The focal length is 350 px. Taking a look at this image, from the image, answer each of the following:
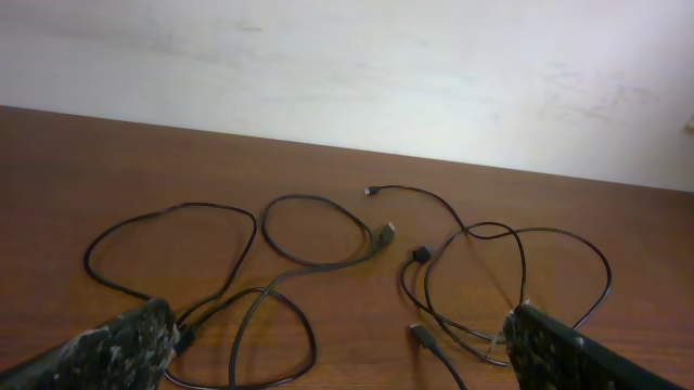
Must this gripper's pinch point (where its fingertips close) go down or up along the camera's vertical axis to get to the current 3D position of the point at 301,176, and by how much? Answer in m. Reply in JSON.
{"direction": "up", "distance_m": 0.063}

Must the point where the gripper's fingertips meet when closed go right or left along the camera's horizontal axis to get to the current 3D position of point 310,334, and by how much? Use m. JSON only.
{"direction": "left", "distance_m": 0.029}

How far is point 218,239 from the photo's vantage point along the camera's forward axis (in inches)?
14.41

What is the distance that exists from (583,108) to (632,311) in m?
0.421

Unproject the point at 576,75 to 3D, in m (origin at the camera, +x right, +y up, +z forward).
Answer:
(0.412, 0.217, 0.628)

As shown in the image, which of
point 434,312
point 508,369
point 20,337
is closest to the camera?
point 20,337

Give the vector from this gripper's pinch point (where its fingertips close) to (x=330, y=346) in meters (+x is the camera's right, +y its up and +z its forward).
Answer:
(-0.013, -0.088, 0.188)

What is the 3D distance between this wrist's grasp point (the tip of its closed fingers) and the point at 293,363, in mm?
197

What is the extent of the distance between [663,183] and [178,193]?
0.985 metres

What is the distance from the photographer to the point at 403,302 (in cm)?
34.0

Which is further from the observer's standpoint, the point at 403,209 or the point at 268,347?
the point at 403,209

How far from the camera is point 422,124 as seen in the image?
0.637 m

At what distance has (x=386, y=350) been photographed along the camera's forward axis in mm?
291

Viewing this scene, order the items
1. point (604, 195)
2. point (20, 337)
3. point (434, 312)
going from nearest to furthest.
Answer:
1. point (20, 337)
2. point (434, 312)
3. point (604, 195)

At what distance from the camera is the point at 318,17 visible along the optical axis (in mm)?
527

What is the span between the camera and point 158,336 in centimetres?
8.7

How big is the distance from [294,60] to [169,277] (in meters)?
0.383

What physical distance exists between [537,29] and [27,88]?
2.639 ft

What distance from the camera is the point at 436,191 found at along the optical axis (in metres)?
0.561

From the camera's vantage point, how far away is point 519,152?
0.696 metres

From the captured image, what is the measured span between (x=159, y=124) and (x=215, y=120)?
8.9cm

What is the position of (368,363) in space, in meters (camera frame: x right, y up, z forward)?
(0.016, -0.132, 0.276)

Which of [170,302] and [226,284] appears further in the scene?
[226,284]

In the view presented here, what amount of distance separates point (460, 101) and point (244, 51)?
1.223ft

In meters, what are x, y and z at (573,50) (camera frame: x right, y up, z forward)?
(0.390, 0.252, 0.603)

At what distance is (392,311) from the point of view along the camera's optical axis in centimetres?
32.8

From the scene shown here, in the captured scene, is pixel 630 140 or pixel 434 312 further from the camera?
pixel 630 140
